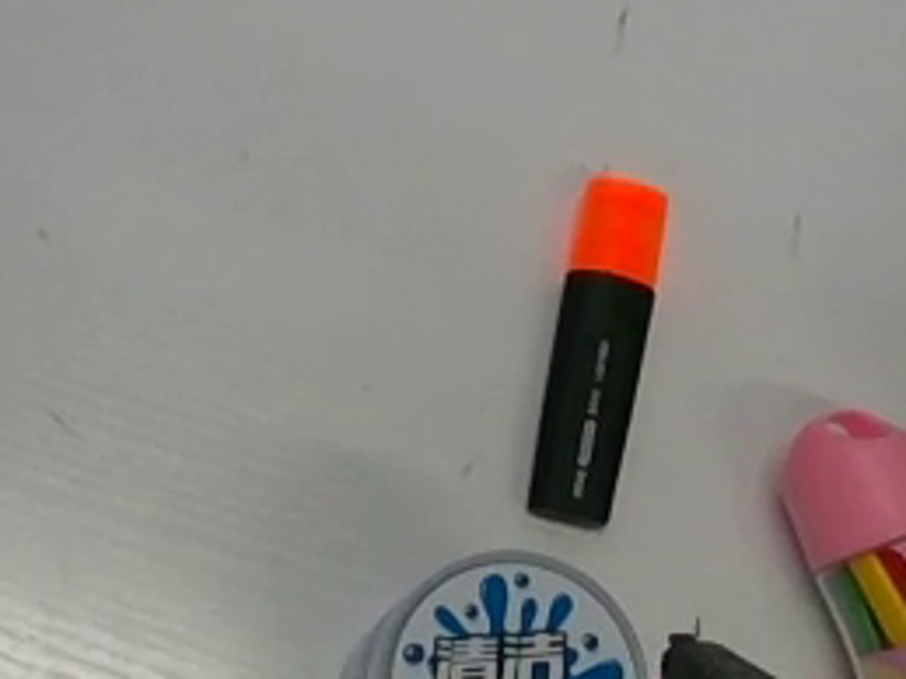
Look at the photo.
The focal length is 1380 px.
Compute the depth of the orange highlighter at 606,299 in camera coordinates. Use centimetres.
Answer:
The orange highlighter at 606,299 has a depth from the camera of 39.8 centimetres.
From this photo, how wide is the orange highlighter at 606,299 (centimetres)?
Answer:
To fit around the orange highlighter at 606,299, the fingers should spread 2.6 centimetres.
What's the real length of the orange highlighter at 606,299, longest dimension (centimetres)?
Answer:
The actual length of the orange highlighter at 606,299 is close to 10.5 centimetres.
